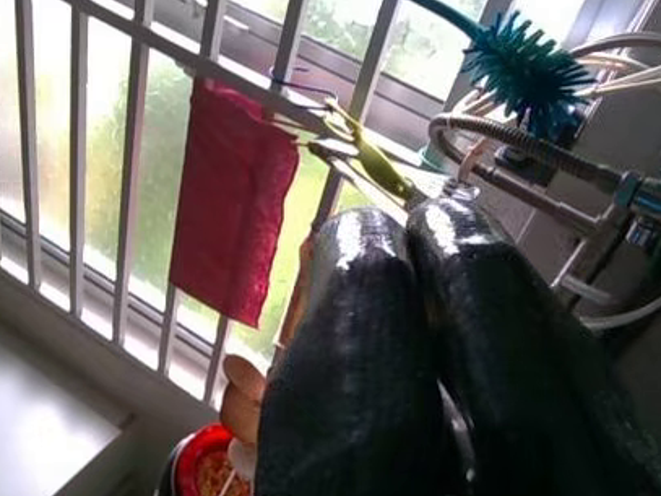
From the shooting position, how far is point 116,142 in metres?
0.98

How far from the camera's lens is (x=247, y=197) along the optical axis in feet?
2.79

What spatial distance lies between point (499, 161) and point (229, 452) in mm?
549

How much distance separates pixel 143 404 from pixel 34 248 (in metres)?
0.33

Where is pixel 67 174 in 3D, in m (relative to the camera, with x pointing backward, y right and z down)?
(-1.059, -0.423, -0.119)

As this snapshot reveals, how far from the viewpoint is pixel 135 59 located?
0.85m

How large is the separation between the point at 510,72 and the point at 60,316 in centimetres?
96.8

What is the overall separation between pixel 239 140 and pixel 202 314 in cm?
34.1

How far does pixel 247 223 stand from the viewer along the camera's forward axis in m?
0.87

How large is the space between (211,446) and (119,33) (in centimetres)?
57.8

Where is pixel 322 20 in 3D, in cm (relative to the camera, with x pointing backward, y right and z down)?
(-74.6, -0.9, -26.1)

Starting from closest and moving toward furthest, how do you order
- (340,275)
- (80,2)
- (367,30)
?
(340,275)
(367,30)
(80,2)

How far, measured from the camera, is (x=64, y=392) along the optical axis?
46.57 inches

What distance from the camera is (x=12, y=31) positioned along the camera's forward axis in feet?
3.21

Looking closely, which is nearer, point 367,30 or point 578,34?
point 578,34

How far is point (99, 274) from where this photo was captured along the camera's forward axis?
1.14 metres

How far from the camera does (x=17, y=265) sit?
1.20 metres

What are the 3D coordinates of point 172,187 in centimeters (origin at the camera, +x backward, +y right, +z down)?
(-96.8, -23.1, -9.0)

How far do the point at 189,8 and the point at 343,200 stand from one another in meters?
0.31

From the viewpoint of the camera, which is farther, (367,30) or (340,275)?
(367,30)

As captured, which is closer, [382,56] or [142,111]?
[382,56]

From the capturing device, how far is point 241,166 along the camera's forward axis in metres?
0.83

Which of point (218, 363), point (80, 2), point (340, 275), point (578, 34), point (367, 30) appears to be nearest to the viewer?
point (340, 275)
